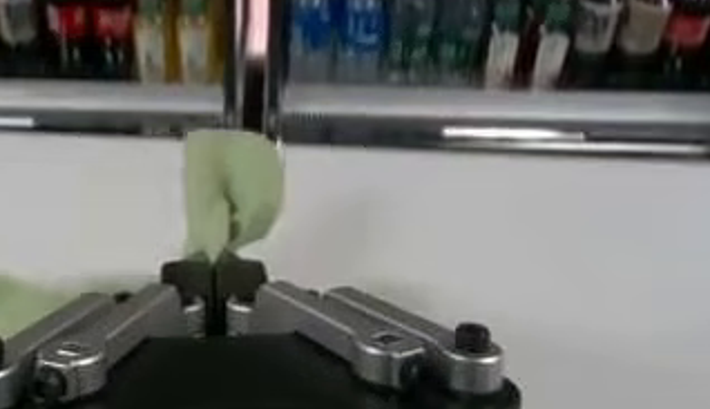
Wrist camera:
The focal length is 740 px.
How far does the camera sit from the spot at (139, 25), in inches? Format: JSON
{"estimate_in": 43.7}
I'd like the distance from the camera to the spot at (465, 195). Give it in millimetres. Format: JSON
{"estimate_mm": 322}
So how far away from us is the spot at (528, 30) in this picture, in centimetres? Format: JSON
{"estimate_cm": 118.4}
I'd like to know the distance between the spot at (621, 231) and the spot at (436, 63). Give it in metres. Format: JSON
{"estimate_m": 0.914}
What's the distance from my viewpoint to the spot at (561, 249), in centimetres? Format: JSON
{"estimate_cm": 30.0}
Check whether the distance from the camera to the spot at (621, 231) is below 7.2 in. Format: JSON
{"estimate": false}
